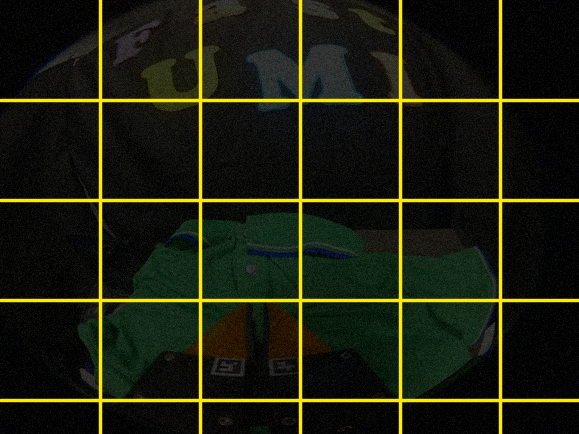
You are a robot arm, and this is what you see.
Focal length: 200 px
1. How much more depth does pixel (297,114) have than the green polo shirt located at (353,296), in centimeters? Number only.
43.5
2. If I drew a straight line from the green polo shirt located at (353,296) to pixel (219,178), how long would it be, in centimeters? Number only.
68.8
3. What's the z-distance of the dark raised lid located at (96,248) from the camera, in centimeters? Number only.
26.2
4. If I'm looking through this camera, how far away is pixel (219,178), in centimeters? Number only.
70.1
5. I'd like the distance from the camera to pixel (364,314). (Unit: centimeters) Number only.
12.5
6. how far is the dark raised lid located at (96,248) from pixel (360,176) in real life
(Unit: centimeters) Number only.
82.1
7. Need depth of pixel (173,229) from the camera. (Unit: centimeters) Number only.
80.4
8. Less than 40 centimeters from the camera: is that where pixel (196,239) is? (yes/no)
Yes
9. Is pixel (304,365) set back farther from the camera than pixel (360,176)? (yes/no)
No
